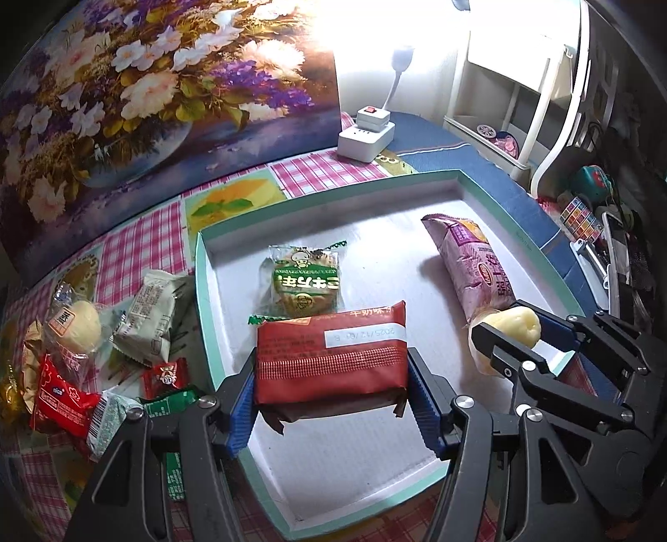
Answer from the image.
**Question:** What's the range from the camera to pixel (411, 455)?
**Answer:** 132 mm.

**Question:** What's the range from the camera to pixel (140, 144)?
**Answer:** 208 mm.

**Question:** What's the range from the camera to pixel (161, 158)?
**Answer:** 234 mm.

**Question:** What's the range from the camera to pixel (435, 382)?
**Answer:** 87 mm.

